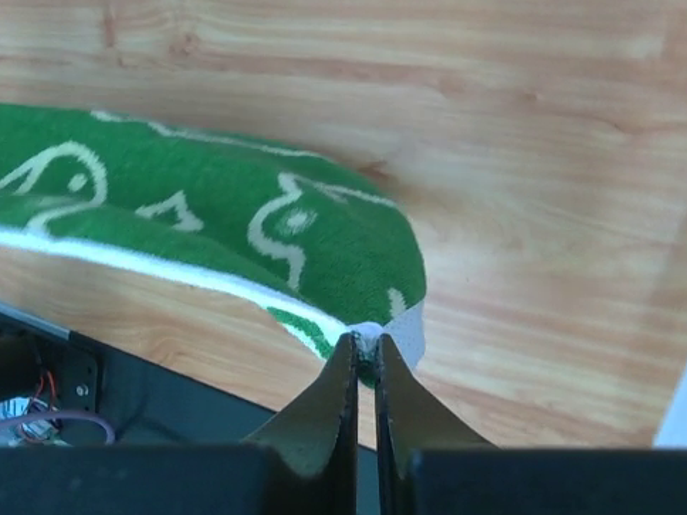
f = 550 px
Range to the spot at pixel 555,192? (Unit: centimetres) Looks like 32.8 cm.
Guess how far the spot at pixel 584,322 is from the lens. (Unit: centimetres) Its depth is about 32.7 cm.
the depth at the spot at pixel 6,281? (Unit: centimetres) Around 59.5 cm.
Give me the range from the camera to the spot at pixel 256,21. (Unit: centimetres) Its depth is about 41.7 cm.
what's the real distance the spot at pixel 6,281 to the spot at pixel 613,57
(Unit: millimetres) ~602 mm
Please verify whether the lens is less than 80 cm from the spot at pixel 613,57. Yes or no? Yes
